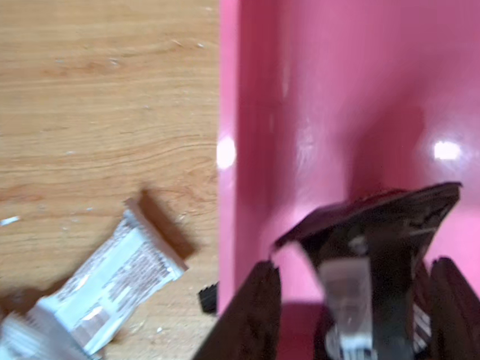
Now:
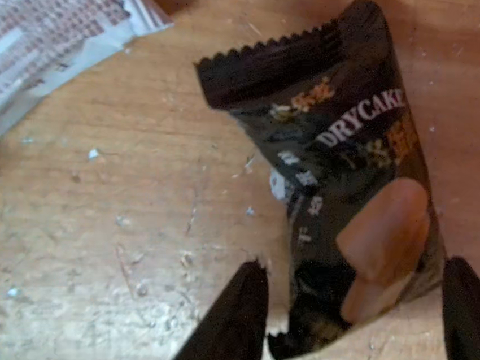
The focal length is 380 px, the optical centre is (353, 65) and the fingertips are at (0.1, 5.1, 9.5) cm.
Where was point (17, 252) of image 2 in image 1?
out of view
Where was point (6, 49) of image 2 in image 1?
[125, 295]
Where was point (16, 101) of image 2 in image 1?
[128, 314]
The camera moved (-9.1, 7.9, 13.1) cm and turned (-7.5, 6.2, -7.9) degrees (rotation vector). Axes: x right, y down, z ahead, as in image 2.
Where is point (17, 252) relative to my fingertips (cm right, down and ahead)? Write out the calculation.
Match in image 1: out of view, so can't triangulate
Depth ≈ 10.2 cm
Right of the camera ≈ -9.0 cm
Down from the camera ≈ 4.7 cm
Offset = (right, down, depth) - fingertips = (-9.0, 4.7, 10.2) - (0.1, 5.1, 9.5) = (-9.1, -0.4, 0.7) cm
Is that point where the fingertips would close? no
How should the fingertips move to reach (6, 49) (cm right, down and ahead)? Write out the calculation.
Match in image 1: (125, 295)
Lens distortion: small, but non-square pixels can throw off triangulation
Depth ≈ 9.1 cm
Right of the camera = (x - centre x) * depth / focal length = (6 - 353) * 9.1 / 380 = -8.3 cm
Down from the camera = (y - centre y) * depth / focal length = (49 - 65) * 9.1 / 380 = -0.4 cm
Offset = (right, down, depth) - fingertips = (-8.3, -0.4, 9.1) - (0.1, 5.1, 9.5) = (-8.4, -5.5, -0.4) cm
Is that point where the fingertips would close? no
